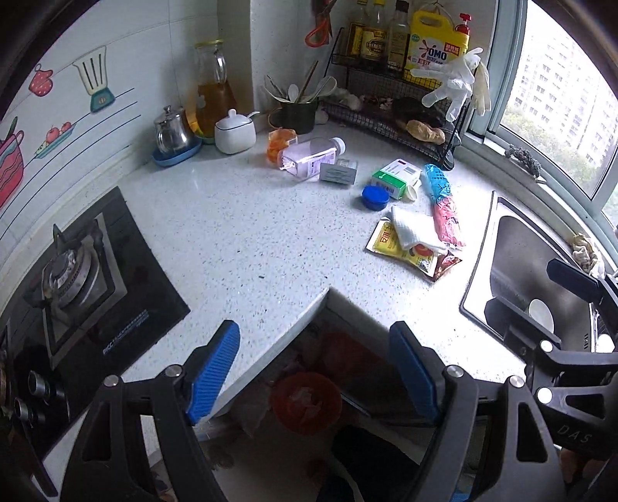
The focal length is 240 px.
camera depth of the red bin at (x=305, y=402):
83.4 cm
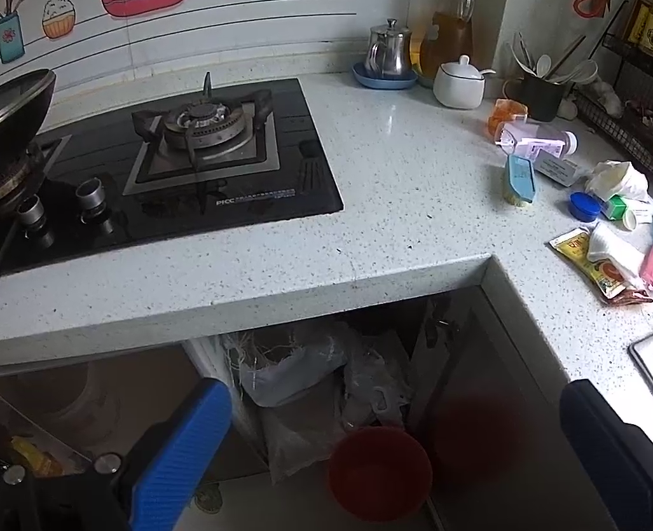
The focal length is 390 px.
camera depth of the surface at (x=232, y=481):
94.7 cm
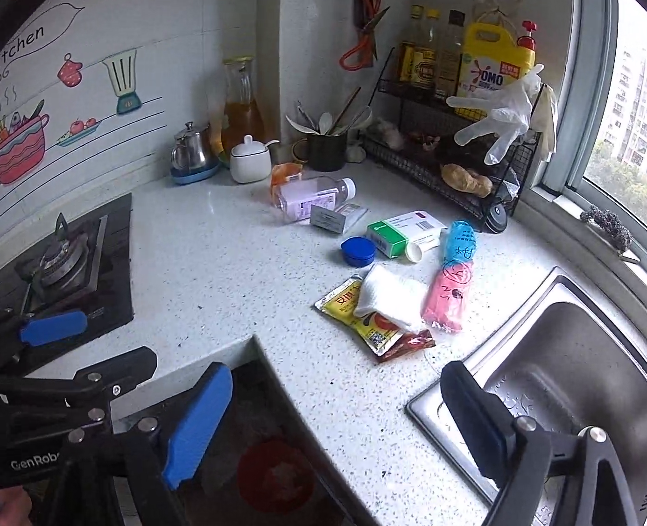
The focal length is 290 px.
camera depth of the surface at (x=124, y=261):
38.9 cm
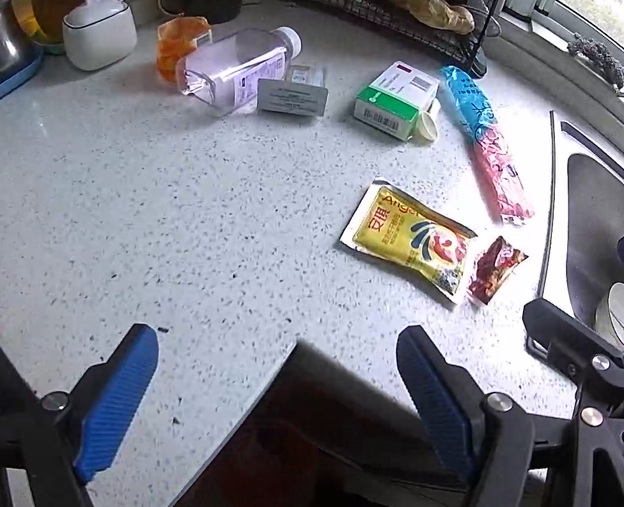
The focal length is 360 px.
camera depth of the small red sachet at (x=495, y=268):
26.2 cm
